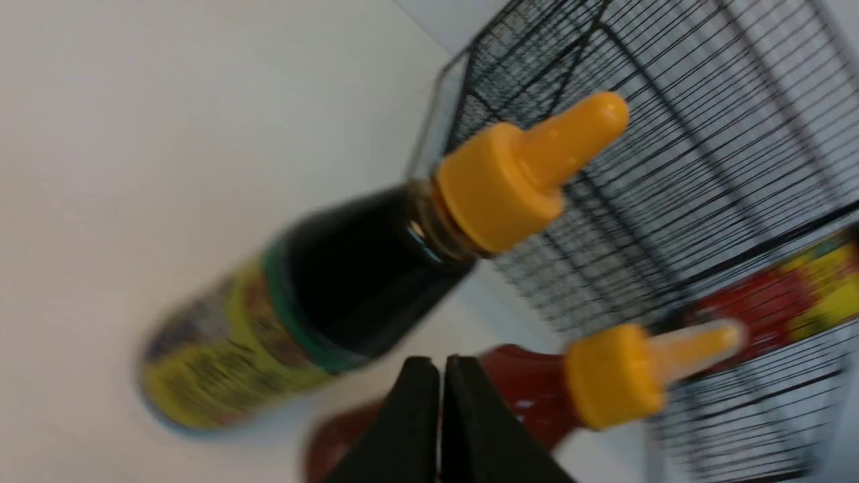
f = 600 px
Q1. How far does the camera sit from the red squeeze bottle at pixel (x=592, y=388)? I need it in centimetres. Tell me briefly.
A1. Roughly 19.1 centimeters.

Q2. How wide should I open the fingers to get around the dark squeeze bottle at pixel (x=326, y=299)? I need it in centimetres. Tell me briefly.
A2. Maybe 3.7 centimeters.

